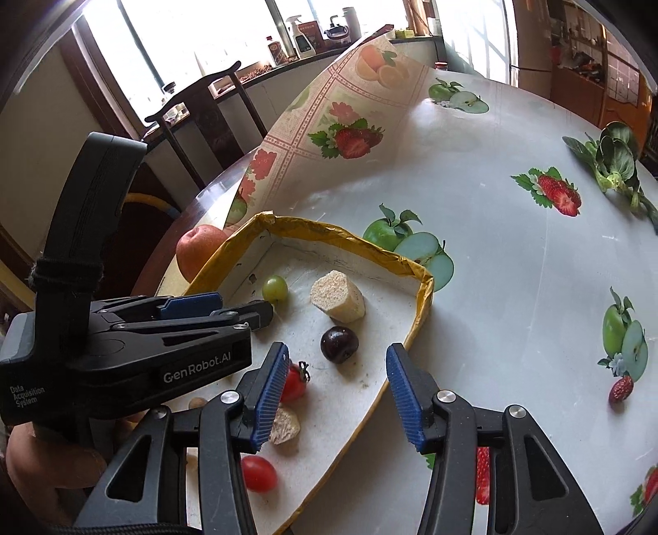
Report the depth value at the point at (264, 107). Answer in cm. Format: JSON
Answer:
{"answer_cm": 94.3}
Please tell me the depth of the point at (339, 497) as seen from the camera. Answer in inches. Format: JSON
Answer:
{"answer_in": 5.4}
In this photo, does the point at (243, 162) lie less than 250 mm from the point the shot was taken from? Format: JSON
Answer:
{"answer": false}
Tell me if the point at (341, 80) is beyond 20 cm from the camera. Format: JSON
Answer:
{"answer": true}
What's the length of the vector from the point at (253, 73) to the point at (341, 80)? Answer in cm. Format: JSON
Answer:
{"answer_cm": 99.4}
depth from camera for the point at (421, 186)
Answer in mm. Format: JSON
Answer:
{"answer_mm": 237}
